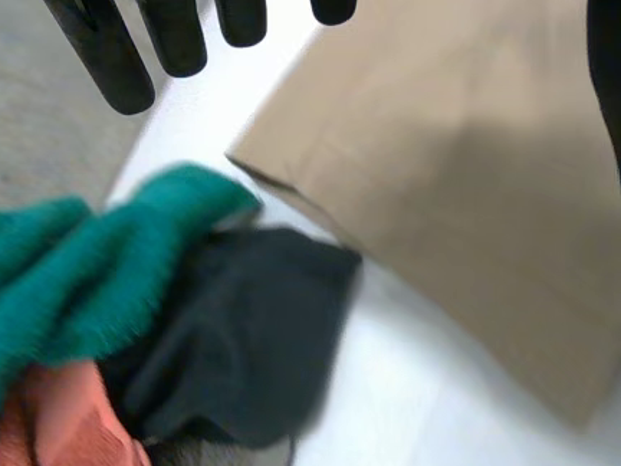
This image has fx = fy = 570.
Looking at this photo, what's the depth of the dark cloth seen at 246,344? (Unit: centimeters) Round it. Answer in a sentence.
The dark cloth seen at 246,344 appears at a camera distance of 24 cm.
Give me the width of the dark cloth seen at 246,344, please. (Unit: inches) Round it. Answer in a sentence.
Measured across, the dark cloth seen at 246,344 comes to 3 in.
